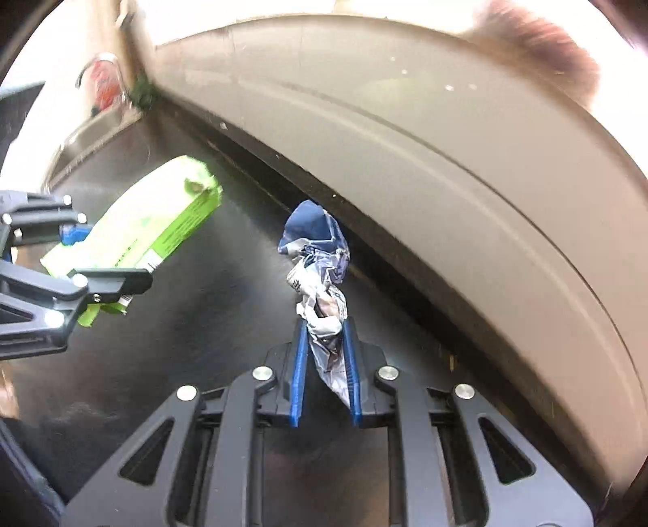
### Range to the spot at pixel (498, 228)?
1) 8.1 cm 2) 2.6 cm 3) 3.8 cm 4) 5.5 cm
1)

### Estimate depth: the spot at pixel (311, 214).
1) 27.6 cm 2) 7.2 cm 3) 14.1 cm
3)

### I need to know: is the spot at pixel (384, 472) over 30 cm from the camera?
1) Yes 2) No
2)

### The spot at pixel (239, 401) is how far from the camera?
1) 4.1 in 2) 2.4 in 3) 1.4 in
2)

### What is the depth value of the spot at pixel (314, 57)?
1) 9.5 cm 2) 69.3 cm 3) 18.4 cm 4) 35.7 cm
1)

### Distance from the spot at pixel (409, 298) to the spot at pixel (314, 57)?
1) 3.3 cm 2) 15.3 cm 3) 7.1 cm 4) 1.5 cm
2)

